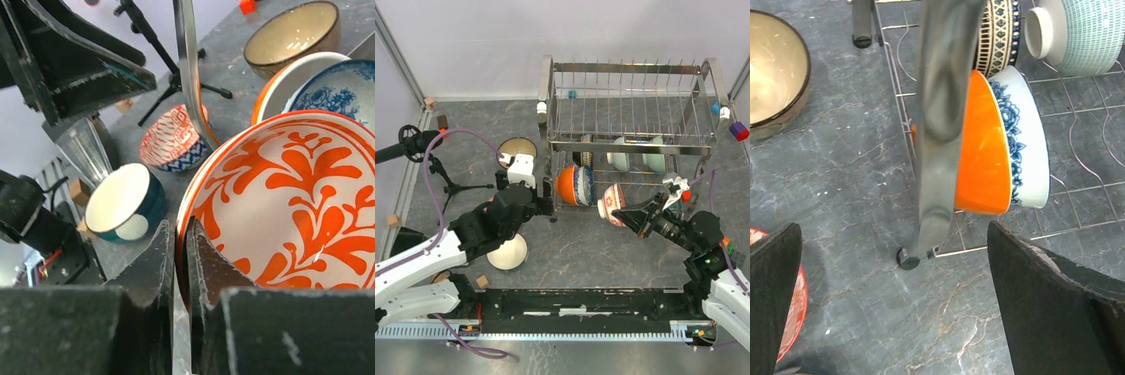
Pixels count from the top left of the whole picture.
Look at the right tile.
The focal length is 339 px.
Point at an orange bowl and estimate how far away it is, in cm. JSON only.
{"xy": [983, 156], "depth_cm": 22.6}
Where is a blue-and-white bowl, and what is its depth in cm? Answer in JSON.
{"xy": [1030, 140], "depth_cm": 22.6}
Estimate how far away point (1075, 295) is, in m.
0.075
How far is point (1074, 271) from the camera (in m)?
0.090
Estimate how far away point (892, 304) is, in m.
0.318
